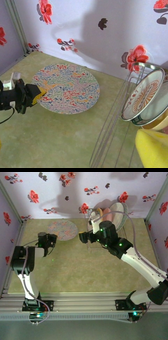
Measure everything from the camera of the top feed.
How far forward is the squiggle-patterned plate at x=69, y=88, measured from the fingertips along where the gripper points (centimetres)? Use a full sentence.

Moving straight along its axis, the tool tip reaches the level of the squiggle-patterned plate at x=69, y=88 after 38.7 cm.

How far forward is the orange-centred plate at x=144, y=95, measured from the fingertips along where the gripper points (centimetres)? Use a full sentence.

Moving straight along its axis, the tool tip reaches the level of the orange-centred plate at x=144, y=95 after 28.1 cm.

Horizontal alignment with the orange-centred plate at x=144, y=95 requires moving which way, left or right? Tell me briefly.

The orange-centred plate at x=144, y=95 lies to the gripper's right.

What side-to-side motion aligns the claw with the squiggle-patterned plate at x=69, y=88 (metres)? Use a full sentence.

Measured sideways from the fingers, the position of the squiggle-patterned plate at x=69, y=88 is 0.014 m right.

